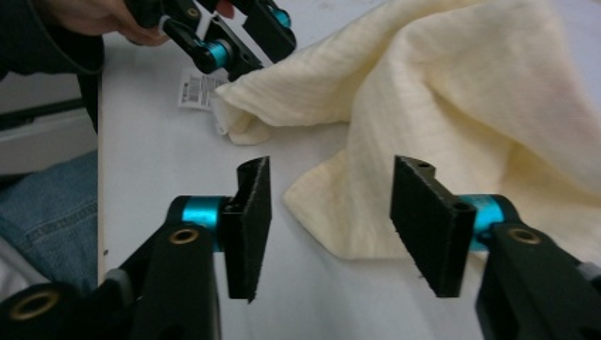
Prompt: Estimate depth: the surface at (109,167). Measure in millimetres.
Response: 201 mm

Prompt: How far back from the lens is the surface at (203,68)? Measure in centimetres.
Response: 17.4 cm

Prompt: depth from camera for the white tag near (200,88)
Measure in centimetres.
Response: 25.3 cm

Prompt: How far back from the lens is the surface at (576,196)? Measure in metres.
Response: 0.163 m

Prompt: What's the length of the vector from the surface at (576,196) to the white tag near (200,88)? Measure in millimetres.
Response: 259 mm

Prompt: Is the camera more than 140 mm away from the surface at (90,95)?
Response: Yes

